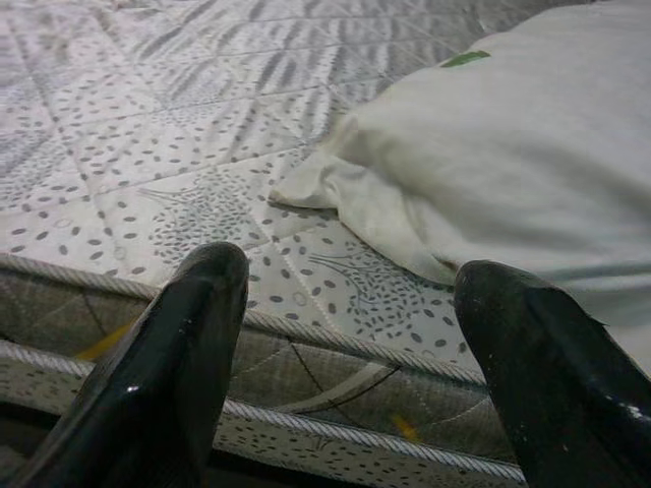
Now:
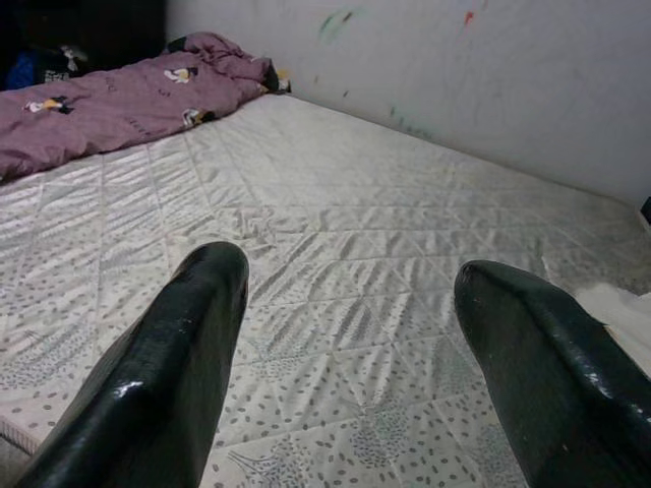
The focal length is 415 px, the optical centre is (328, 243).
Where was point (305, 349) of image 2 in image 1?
[220, 95]
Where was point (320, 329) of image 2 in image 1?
[237, 79]
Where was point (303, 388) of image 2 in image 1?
[225, 128]
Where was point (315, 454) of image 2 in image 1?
[251, 181]
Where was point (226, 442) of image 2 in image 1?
[132, 182]
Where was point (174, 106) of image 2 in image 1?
out of view
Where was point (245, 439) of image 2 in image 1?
[158, 177]
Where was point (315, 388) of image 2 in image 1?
[240, 127]
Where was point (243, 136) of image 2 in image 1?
out of view
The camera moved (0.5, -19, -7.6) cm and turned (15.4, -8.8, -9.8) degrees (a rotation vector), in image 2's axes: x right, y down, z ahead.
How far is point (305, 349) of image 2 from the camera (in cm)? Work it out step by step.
Same point in image 1: (220, 95)
Lens distortion: small
Corrected for the turn = (220, 95) rotated by (-15.4, 8.8, 9.8) degrees = (306, 205)
Parallax in y = 205 − 349 = -144 px
Pixels from centre = 205 − 243 = -38 px
Depth = (focal length × move down − pixels from centre × move ahead) ÷ parallax = (415 × (-19) − (-38) × (-7.6)) ÷ (-144) = (-7885 − 288.8) ÷ (-144) = -8173.8 ÷ (-144) = 56.8 cm
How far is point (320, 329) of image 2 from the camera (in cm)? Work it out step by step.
Same point in image 1: (237, 79)
Lens distortion: small
Corrected for the turn = (237, 79) rotated by (-15.4, 8.8, 9.8) degrees = (324, 193)
Parallax in y = 193 − 329 = -136 px
Pixels from centre = 193 − 243 = -50 px
Depth = (focal length × move down − pixels from centre × move ahead) ÷ parallax = (415 × (-19) − (-50) × (-7.6)) ÷ (-136) = (-7885 − 380) ÷ (-136) = -8265 ÷ (-136) = 60.8 cm
